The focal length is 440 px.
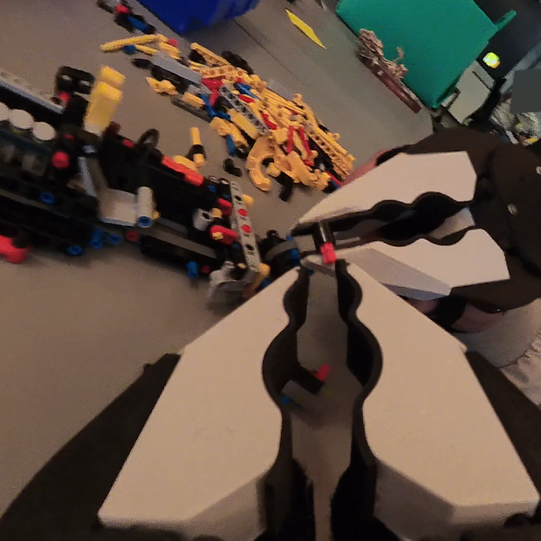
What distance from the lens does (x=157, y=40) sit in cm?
42.7

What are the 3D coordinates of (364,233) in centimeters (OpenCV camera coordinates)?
(4.8, -1.7, 21.8)

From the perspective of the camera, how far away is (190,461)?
0.235 feet

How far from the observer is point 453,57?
49.16 inches

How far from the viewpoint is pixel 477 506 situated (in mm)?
59

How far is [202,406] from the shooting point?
0.082 metres

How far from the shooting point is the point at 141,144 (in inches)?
9.63

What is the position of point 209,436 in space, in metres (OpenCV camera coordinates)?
(-0.010, 0.029, 0.076)

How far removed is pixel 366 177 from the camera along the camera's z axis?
0.599 ft

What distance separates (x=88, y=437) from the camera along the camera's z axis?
0.078 metres

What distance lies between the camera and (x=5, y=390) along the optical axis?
0.536ft

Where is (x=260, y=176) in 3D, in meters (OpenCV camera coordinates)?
(-0.004, -0.074, 0.372)
